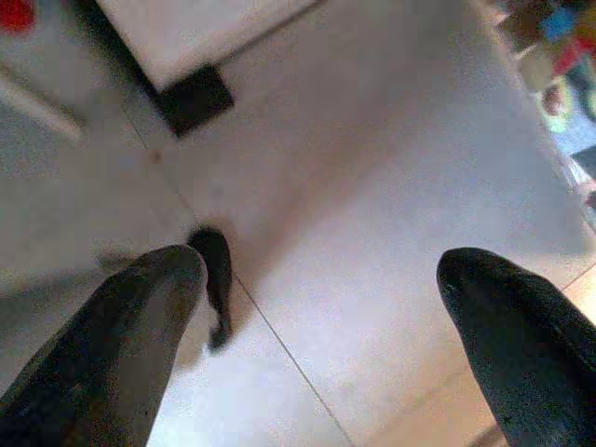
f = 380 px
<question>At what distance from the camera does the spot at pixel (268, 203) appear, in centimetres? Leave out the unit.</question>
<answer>59.4</answer>
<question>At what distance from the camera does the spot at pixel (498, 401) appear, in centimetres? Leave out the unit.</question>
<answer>7.7</answer>
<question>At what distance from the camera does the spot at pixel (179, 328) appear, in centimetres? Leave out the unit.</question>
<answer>8.9</answer>
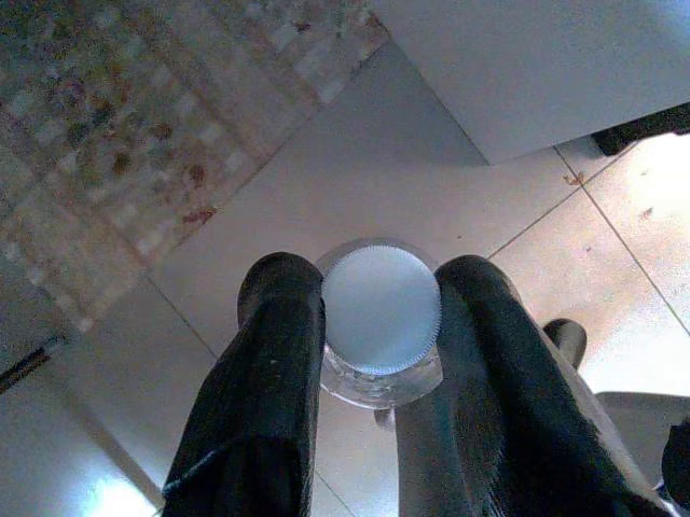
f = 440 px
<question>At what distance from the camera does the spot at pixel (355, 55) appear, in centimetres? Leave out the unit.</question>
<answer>59.3</answer>
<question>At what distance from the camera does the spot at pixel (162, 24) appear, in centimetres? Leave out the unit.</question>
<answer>59.1</answer>
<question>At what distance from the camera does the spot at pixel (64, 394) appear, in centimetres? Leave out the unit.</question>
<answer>64.6</answer>
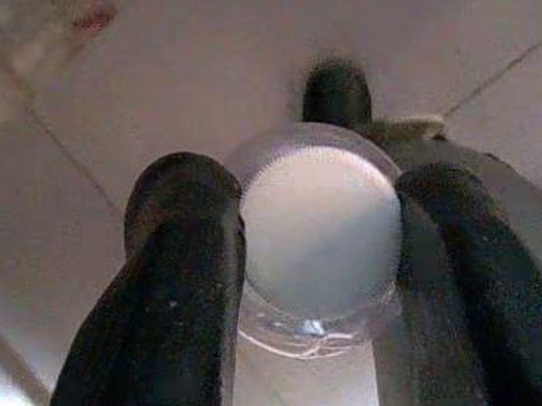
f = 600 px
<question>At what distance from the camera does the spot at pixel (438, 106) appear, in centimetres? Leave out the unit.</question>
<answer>60.2</answer>
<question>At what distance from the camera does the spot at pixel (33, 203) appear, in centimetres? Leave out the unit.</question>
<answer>65.6</answer>
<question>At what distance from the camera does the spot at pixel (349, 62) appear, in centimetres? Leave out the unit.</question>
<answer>59.7</answer>
